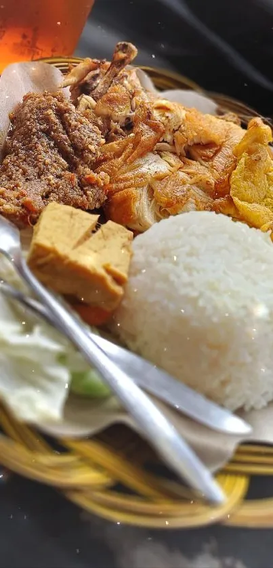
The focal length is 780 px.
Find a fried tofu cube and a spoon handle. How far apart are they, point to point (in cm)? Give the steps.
Fried tofu cube: pixel (80, 255), depth ≈ 33.6 cm
Spoon handle: pixel (130, 397), depth ≈ 31.0 cm
Offset across the image ≈ 6.2 cm
Depth offset = 33.6 - 31.0 = 2.6 cm
Total distance = √(offset across the image² + depth offset²) = √(6.2² + 2.6²) = 6.7 cm
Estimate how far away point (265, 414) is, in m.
0.37
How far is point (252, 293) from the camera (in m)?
0.37
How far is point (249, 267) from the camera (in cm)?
38.7
